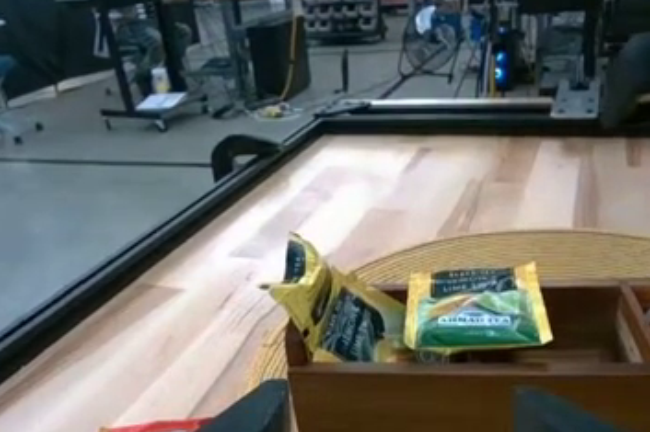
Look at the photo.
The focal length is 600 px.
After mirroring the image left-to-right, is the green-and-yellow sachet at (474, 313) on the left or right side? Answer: Left.
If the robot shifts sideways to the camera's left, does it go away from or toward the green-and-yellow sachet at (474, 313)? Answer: Away from.
